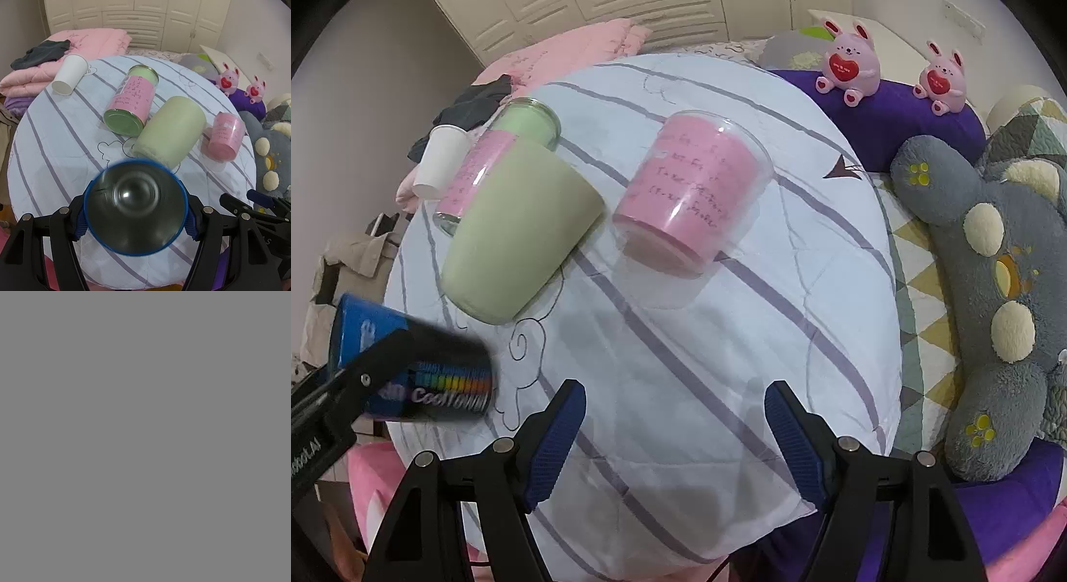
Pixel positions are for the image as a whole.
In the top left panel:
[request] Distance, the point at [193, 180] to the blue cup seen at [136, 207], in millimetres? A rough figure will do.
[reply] 130 millimetres
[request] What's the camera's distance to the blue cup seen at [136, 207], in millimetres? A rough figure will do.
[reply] 80 millimetres
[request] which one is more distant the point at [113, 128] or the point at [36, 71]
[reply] the point at [36, 71]
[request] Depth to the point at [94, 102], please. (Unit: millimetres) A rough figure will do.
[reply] 230 millimetres
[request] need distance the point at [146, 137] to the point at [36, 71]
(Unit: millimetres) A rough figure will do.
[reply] 680 millimetres
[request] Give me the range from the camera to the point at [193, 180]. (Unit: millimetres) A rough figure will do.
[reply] 185 millimetres
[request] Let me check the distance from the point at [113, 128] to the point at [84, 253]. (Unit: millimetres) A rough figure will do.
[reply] 179 millimetres
